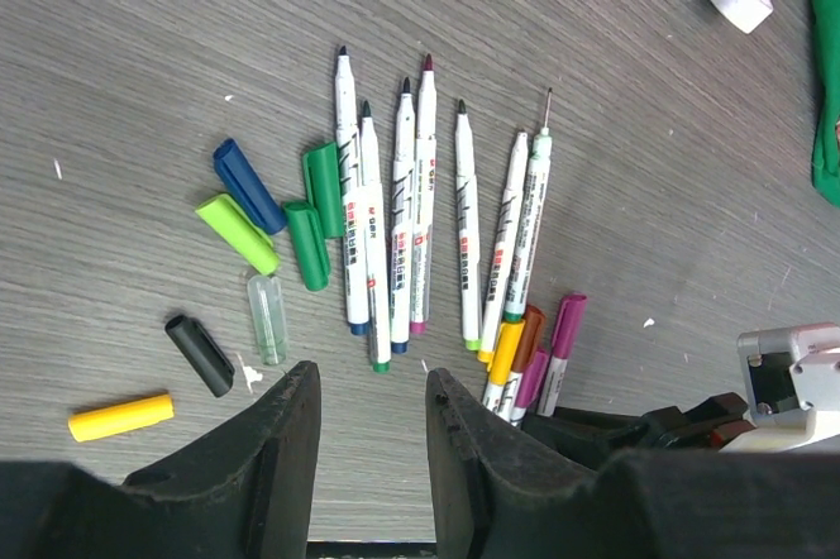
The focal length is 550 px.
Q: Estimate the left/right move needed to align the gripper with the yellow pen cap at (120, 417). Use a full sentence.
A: The off-center distance of the yellow pen cap at (120, 417) from the gripper centerline is 110 millimetres left.
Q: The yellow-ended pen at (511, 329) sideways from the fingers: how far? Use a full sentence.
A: For the fingers to line up with the yellow-ended pen at (511, 329), the hand should shift 79 millimetres right.
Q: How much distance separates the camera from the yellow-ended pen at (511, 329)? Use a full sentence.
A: The depth of the yellow-ended pen at (511, 329) is 316 millimetres.
